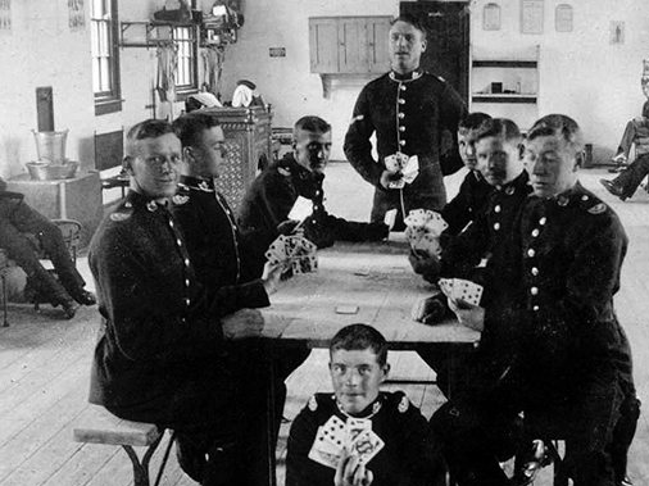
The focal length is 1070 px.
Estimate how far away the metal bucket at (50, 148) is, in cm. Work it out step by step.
Endpoints: (35, 146), (67, 146)
True size: about 24.9 cm
Size in pixels = 67 - 35 = 32 px
Depth = focal length * true size / size in pixels = 1070 * 24.9 / 32 = 832.6 cm
